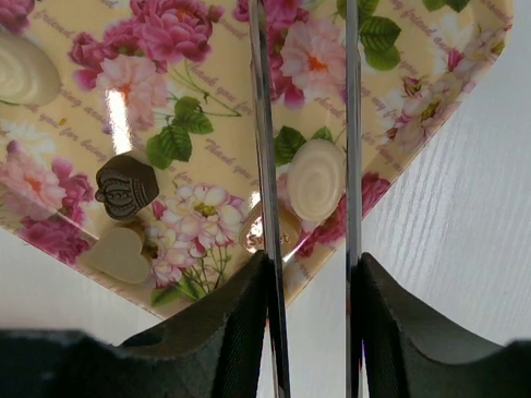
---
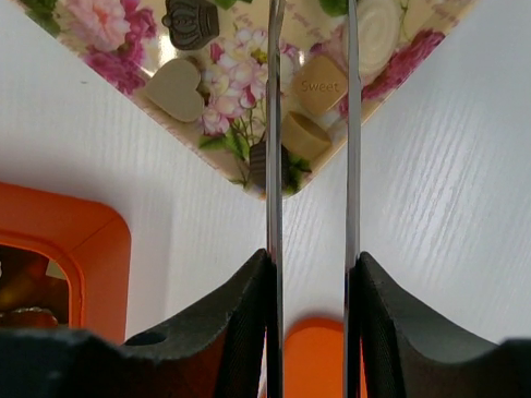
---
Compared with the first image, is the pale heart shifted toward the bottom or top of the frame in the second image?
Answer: top
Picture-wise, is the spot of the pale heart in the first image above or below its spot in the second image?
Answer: below
